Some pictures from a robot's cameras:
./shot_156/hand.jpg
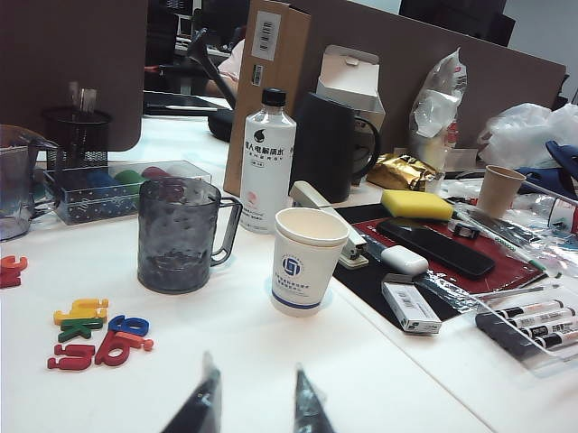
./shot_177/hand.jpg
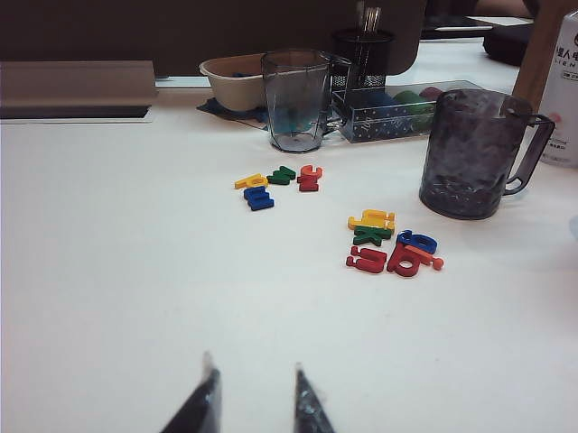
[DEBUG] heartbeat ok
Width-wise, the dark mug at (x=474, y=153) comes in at 10.4 cm.
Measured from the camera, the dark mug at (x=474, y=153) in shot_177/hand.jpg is 34.4 cm away.
